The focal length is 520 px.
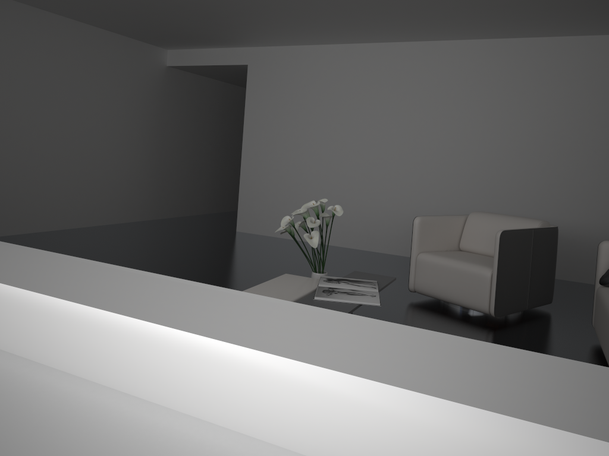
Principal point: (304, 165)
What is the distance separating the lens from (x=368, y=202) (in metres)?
6.29

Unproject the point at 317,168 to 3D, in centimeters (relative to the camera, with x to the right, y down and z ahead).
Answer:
(17, 4, 658)

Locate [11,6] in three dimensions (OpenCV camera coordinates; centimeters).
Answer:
(-308, -166, 549)

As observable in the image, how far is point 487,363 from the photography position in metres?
0.37

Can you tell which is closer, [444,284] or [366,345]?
[366,345]

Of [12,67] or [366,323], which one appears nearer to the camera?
[366,323]

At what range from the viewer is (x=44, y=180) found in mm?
5993

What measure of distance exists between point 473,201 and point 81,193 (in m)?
4.66

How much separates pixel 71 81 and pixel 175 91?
188 cm

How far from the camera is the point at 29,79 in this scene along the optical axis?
5.73 metres

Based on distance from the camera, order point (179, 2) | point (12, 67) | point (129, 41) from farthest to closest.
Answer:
point (129, 41) > point (12, 67) > point (179, 2)

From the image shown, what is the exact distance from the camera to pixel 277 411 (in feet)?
1.15

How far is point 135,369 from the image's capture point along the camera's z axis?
1.33 feet

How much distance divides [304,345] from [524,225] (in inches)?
163

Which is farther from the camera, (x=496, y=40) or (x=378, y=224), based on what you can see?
(x=378, y=224)

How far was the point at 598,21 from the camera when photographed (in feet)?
15.8

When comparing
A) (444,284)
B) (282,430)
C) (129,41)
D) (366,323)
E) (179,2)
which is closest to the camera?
(282,430)

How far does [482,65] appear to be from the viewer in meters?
5.74

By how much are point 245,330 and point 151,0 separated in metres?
5.28

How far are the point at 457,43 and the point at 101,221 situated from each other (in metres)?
4.91

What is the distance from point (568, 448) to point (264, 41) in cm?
661

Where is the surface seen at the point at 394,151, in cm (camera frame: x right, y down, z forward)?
(106, -16, 616)

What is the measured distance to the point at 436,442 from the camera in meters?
0.31
